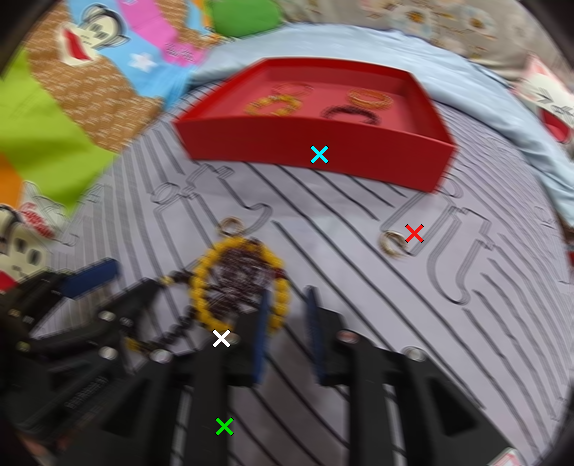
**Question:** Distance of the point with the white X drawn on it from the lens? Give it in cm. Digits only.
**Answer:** 7.5

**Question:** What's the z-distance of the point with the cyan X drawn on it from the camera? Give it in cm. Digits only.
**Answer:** 16.3

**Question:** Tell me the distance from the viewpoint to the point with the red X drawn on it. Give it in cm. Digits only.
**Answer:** 14.2

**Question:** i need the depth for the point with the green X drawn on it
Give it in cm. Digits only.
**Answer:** 4.1

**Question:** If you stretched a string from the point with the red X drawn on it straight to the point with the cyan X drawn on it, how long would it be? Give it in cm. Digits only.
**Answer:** 9.3

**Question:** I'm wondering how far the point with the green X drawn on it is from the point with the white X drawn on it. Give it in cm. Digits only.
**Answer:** 3.7

